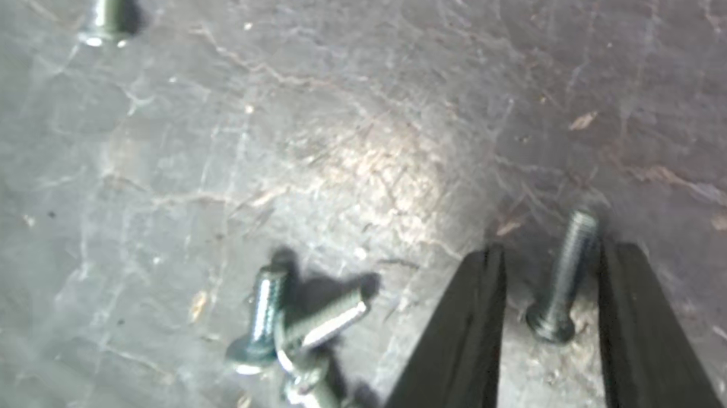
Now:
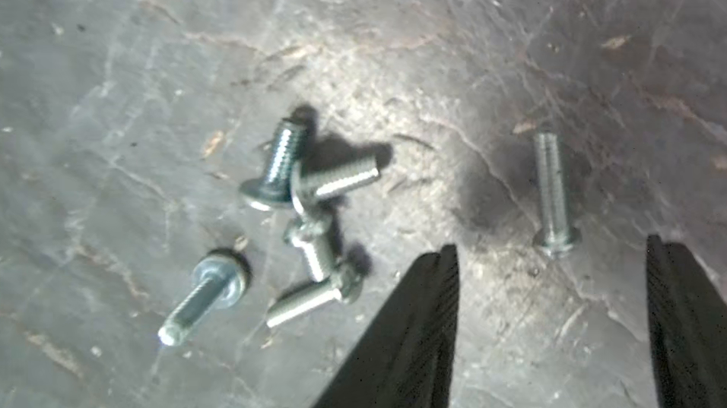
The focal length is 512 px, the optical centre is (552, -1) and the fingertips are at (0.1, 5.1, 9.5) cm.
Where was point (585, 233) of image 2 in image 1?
[593, 326]
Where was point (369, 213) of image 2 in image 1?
[367, 347]
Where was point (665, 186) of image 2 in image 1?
[667, 260]
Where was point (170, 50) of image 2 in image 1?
[141, 219]
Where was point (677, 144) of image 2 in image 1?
[670, 213]
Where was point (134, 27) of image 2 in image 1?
[102, 203]
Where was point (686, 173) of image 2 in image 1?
[685, 242]
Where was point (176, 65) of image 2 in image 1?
[149, 233]
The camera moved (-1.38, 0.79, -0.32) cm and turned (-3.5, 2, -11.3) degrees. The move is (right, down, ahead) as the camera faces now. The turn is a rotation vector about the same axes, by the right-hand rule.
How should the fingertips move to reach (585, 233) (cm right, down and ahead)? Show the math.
In image 1: (593, 326)
Lens distortion: small
Corrected for the turn = (593, 326) rotated by (3.5, -2, 11.3) degrees = (515, 284)
Disparity in x = 515 - 585 = -70 px
Pixels from centre = 515 - 552 = -37 px
Depth = (focal length * move right - pixels from centre * move ahead) / disparity = (512 * (-1.38) - (-37) * (-0.32)) / (-70) = (-706.56 - 11.84) / (-70) = -718.4 / (-70) = 10.3 cm
Right of the camera ~ 0.7 cm
Down from the camera ~ 4.4 cm
Offset = (right, down, depth) - fingertips = (0.7, 4.4, 10.3) - (0.1, 5.1, 9.5) = (0.6, -0.7, 0.8) cm
Would the fingertips close on that exact spot? maybe
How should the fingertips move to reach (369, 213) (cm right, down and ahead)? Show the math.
In image 1: (367, 347)
Lens distortion: small
Corrected for the turn = (367, 347) rotated by (3.5, -2, 11.3) degrees = (293, 265)
Disparity in x = 293 - 369 = -76 px
Pixels from centre = 293 - 552 = -259 px
Depth = (focal length * move right - pixels from centre * move ahead) / disparity = (512 * (-1.38) - (-259) * (-0.32)) / (-76) = (-706.56 - 82.88) / (-76) = -789.44 / (-76) = 10.4 cm
Right of the camera ~ -3.7 cm
Down from the camera ~ 4.1 cm
Offset = (right, down, depth) - fingertips = (-3.7, 4.1, 10.4) - (0.1, 5.1, 9.5) = (-3.8, -1.0, 0.9) cm
Would the fingertips close on that exact spot? maybe
